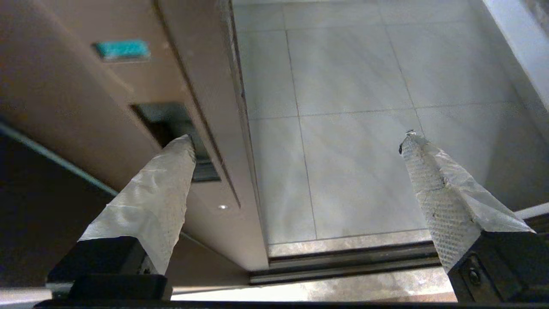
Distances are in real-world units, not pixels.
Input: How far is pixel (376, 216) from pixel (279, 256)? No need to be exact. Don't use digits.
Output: forty-eight centimetres
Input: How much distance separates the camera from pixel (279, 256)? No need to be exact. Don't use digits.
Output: one hundred eighteen centimetres
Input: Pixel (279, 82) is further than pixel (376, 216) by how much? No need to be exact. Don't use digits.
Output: twenty-six centimetres
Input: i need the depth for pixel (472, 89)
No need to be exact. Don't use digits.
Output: one hundred fifty-four centimetres
